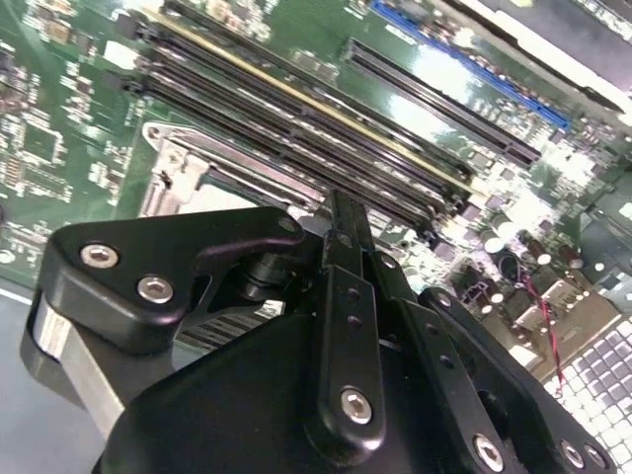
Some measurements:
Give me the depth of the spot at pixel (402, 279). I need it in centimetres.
About 11.9 centimetres from the camera.
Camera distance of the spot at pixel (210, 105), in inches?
6.5 inches from the camera.
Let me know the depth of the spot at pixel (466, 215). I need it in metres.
The depth is 0.166 metres.
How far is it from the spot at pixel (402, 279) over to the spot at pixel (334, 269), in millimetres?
Estimated: 31 millimetres.
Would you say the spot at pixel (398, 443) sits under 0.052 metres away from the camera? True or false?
false
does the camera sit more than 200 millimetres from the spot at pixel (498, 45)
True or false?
false
